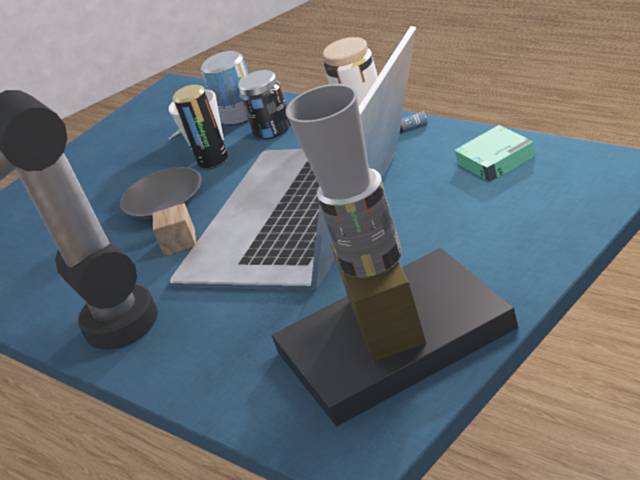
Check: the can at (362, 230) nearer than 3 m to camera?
yes
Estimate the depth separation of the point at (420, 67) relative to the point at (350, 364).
approximately 2.69 m
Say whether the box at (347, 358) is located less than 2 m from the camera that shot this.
yes
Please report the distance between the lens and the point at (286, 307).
approximately 1.57 m
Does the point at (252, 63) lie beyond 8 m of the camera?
no
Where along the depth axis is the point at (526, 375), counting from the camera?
approximately 2.66 m
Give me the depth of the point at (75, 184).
approximately 1.50 m
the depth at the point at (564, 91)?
approximately 3.67 m
